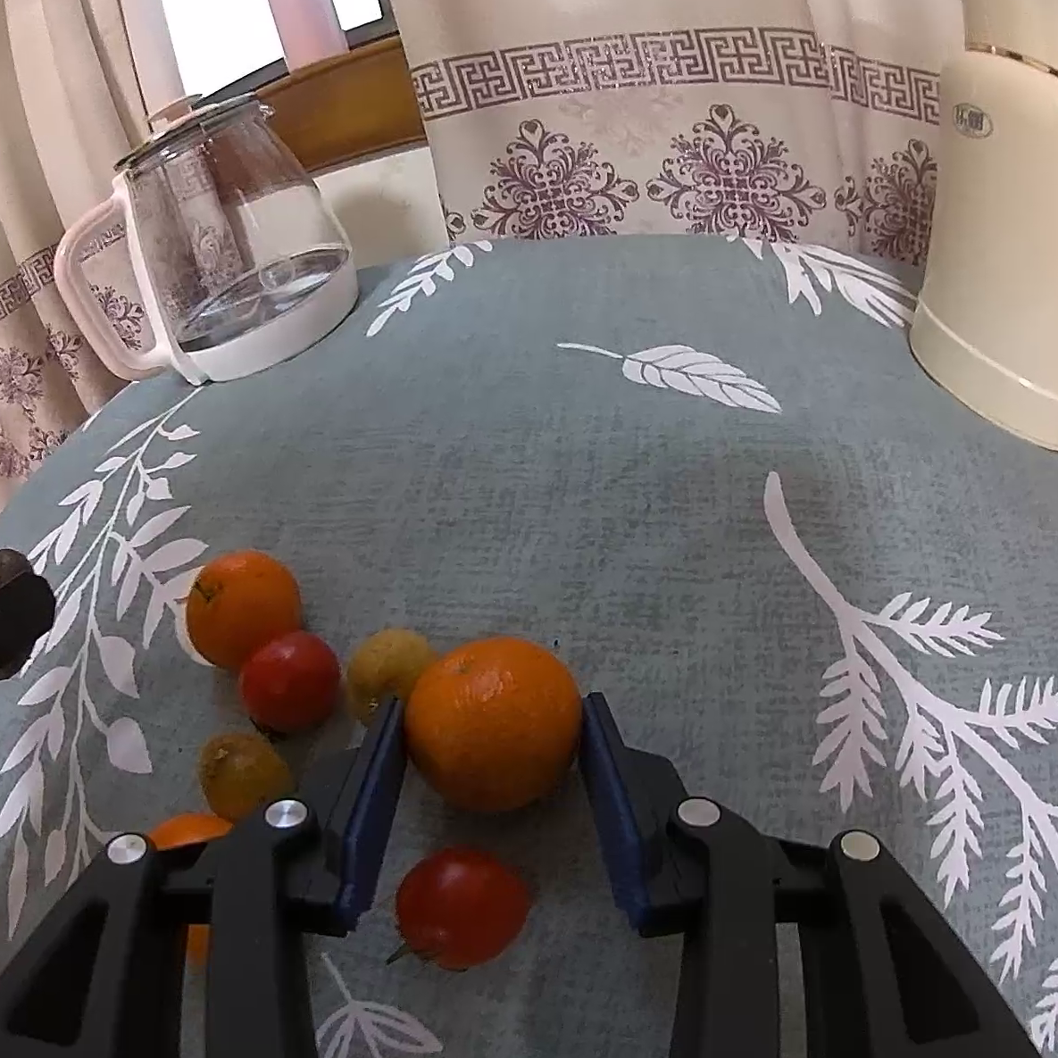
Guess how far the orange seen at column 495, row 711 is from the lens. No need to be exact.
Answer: 4 in from the camera.
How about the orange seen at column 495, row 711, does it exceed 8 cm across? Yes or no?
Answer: no
